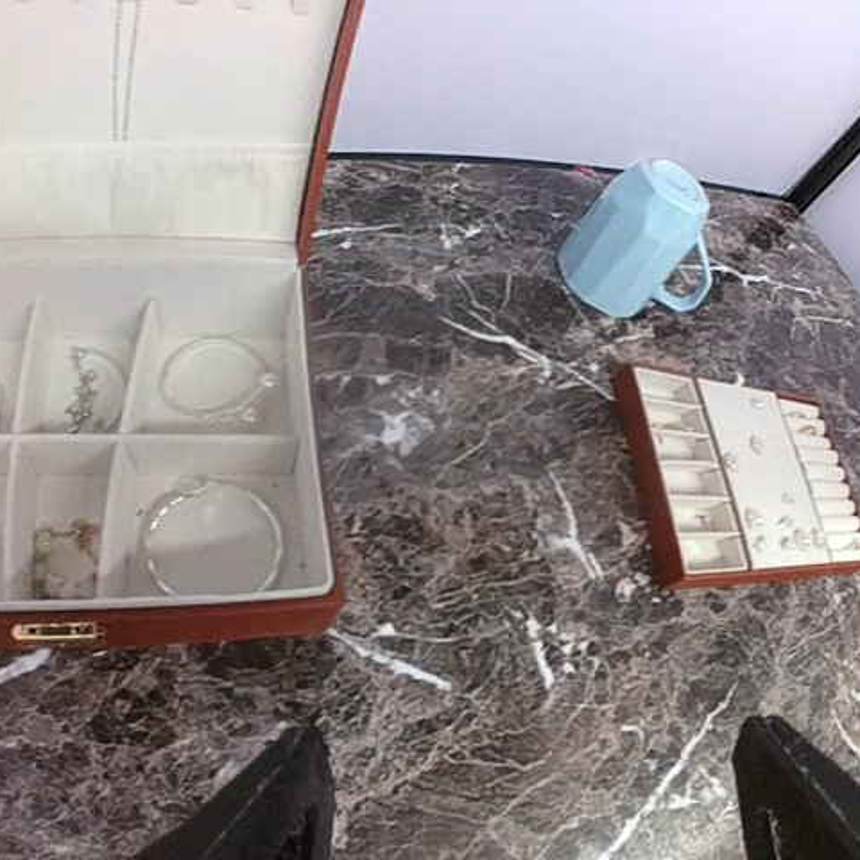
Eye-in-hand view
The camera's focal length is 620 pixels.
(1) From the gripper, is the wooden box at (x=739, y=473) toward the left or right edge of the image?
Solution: Right
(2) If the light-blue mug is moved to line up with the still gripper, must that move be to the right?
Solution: No
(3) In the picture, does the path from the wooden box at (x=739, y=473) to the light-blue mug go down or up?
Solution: Up
